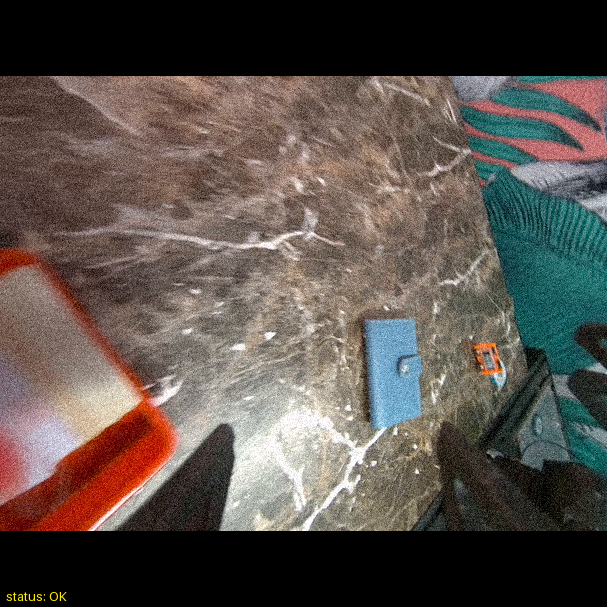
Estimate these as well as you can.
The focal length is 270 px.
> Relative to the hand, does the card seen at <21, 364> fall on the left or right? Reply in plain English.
Easy: left.
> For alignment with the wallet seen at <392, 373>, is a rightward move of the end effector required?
yes
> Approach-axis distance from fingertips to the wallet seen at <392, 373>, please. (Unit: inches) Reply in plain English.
6.3 inches.
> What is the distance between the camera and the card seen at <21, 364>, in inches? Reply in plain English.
Estimated at 5.0 inches.
